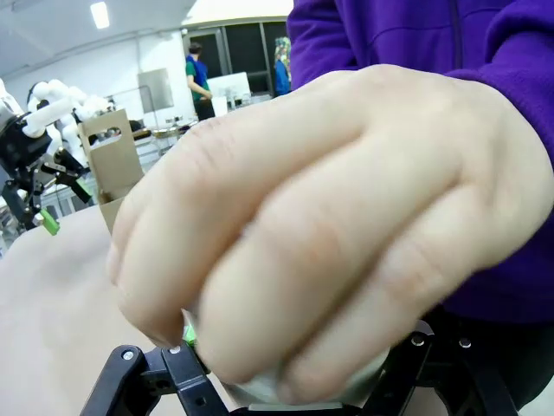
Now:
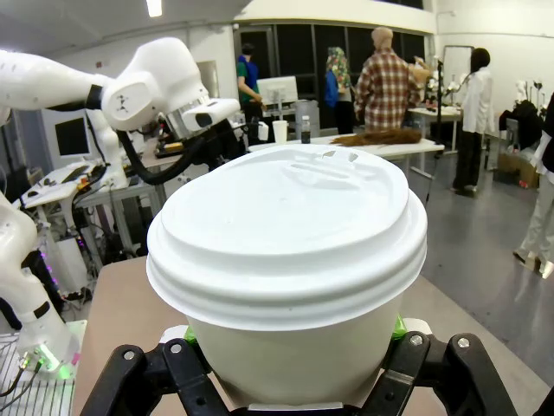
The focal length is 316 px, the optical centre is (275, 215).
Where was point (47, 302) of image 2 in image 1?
out of view
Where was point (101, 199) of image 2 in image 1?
[51, 199]
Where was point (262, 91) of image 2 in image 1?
[214, 89]
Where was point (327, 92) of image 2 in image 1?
[278, 83]
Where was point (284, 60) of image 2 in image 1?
[235, 59]
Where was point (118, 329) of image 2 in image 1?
[10, 281]
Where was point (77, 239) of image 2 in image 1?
hidden
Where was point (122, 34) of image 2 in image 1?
[73, 50]
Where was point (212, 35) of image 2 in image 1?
[161, 42]
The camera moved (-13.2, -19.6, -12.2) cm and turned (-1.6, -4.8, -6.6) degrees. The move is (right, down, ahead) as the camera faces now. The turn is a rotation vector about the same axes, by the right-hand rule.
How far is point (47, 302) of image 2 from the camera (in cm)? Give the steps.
In image 1: out of view, so can't triangulate
Estimated depth ~ 63.3 cm
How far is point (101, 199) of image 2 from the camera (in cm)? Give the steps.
In image 1: (51, 199)
Lens distortion: too large to triangulate
Estimated depth ~ 191.8 cm
